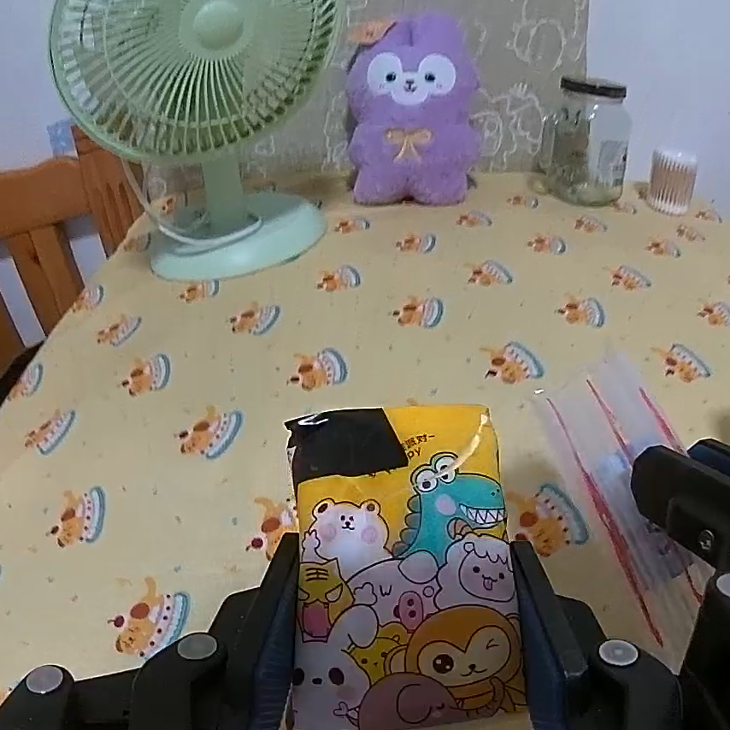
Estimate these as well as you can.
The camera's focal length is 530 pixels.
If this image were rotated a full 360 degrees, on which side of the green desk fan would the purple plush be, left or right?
Right
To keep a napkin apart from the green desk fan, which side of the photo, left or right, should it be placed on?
Right
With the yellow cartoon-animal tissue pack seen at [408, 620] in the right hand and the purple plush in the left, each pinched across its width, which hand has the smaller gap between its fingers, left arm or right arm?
Right arm
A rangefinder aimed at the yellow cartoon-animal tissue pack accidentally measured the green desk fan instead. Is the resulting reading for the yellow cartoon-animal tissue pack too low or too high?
Too high
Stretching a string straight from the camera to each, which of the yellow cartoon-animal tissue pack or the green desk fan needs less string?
The yellow cartoon-animal tissue pack
